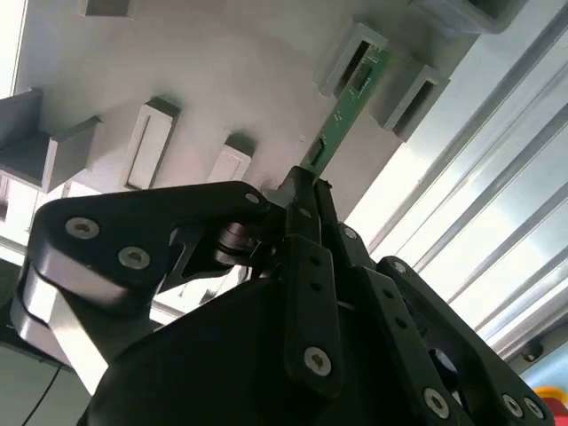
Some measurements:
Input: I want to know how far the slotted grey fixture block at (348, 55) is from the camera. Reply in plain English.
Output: The camera sees the slotted grey fixture block at (348, 55) at a depth of 6.3 inches.
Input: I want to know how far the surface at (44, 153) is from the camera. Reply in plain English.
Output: The camera sees the surface at (44, 153) at a depth of 7.7 inches.
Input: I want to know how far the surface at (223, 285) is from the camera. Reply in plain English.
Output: The camera sees the surface at (223, 285) at a depth of 10.7 inches.
